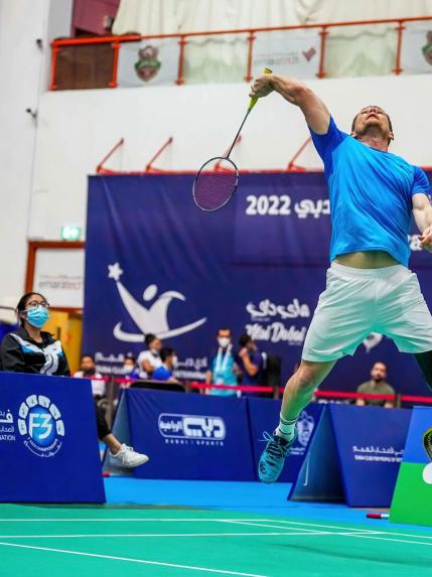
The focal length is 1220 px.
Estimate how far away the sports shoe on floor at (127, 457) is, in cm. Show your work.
Opposite edges: (109, 456), (148, 456)
Actual size ~ 32.5 cm
Size in pixels = 148 - 109 = 39 px
Distance from the camera = focal length * actual size / size in pixels = 1220 * 32.5 / 39 = 1016.7 cm
